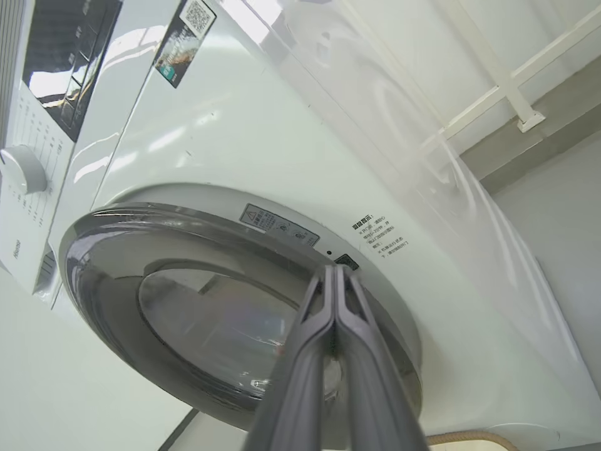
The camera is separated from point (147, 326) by 45.9 cm.
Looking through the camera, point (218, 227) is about 25.2 cm away.
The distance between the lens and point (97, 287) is 39.1 cm.
